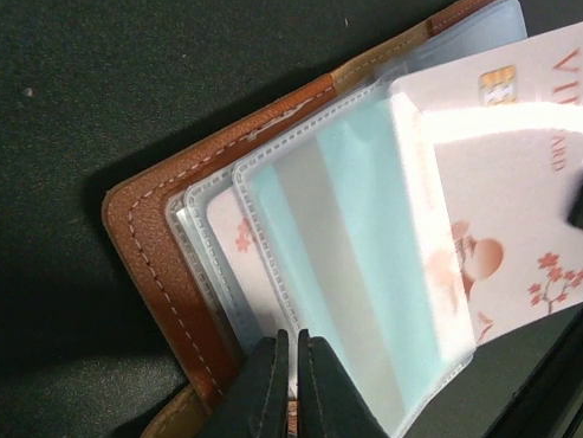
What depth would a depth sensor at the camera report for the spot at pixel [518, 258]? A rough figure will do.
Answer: About 13 centimetres from the camera.
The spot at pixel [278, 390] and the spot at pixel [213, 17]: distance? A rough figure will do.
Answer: Close to 7 centimetres.
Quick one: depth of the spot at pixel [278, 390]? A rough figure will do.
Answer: Roughly 8 centimetres from the viewpoint.
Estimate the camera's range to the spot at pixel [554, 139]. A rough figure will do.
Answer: The camera is 12 centimetres from the spot at pixel [554, 139].
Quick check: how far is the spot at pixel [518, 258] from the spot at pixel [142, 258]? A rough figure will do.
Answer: Just about 10 centimetres.
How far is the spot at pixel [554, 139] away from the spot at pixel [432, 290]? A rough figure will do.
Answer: About 5 centimetres.
